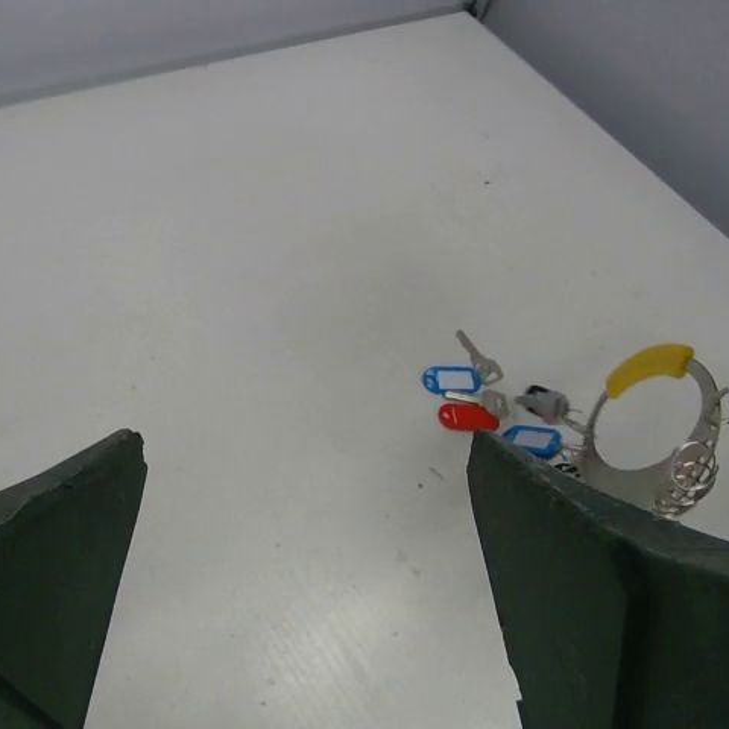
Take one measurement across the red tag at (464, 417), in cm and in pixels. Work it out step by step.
Real span: about 4.4 cm
Edge pixels: (439, 417), (494, 417)
Apparent span = 494 - 439 = 55 px
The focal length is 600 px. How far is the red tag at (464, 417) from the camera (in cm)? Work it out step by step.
Depth = focal length * real span / apparent span = 600 * 4.4 / 55 = 48.0 cm
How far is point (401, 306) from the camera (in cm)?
49.8
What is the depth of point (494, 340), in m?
0.500
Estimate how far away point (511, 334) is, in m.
0.509
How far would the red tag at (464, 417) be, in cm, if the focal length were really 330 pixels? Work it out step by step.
Depth = focal length * real span / apparent span = 330 * 4.4 / 55 = 26.4 cm
